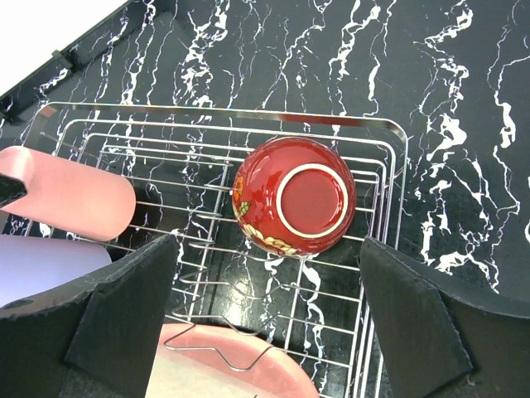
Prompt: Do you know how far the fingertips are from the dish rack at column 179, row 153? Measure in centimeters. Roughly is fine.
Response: 32 cm.

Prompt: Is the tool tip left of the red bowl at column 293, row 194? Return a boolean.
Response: True

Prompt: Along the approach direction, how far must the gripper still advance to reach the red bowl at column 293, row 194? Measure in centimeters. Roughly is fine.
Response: 9 cm.

